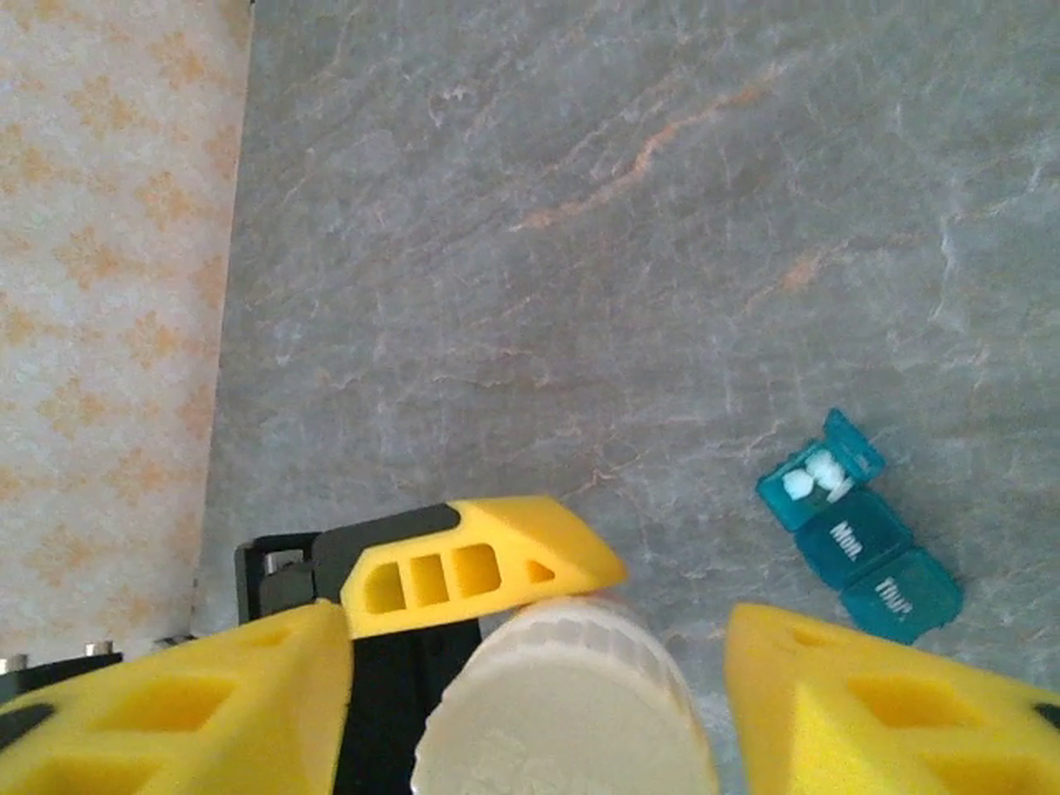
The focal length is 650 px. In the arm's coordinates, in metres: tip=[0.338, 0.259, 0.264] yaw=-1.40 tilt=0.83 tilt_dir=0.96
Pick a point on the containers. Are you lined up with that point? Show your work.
Containers: pixel (865, 534)
Spot straight below the gripper: (539, 635)
Offset right in the image ≈ -0.002 m
Offset up in the image ≈ -0.009 m, ignoring height (the point only appears above the landing spot because of the viewpoint)
Image right, in the arm's axes = (cos(yaw), sin(yaw)) = (cos(-1.40), sin(-1.40)) = (0.170, -0.985)
Image up, in the arm's axes = (-sin(yaw), cos(yaw)) = (0.985, 0.170)
Move = offset right × image right + offset up × image up = -0.002 × (0.170, -0.985) + (-0.009) × (0.985, 0.170) = (-0.009, 0.000) m
Goal = tip + move = (0.338, 0.259) + (-0.009, 0.000) = (0.329, 0.259) m
Length of the move = √((-0.009)² + 0.000²) = 0.009 m
Lined up (within 0.02 m)? 0.009 < 0.02, so yes
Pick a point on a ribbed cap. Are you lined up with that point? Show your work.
Ribbed cap: pixel (563, 704)
Spot straight below the gripper: (539, 635)
Offset right in the image ≈ 0.009 m
Offset up in the image ≈ -0.006 m
Image right, in the arm's axes = (cos(yaw), sin(yaw)) = (cos(-1.40), sin(-1.40)) = (0.170, -0.985)
Image up, in the arm's axes = (-sin(yaw), cos(yaw)) = (0.985, 0.170)
Move = offset right × image right + offset up × image up = 0.009 × (0.170, -0.985) + (-0.006) × (0.985, 0.170) = (-0.004, -0.010) m
Goal = tip + move = (0.338, 0.259) + (-0.004, -0.010) = (0.334, 0.249) m
Length of the move = √((-0.004)² + (-0.010)²) = 0.011 m
Lined up (within 0.02 m)? 0.011 < 0.02, so yes
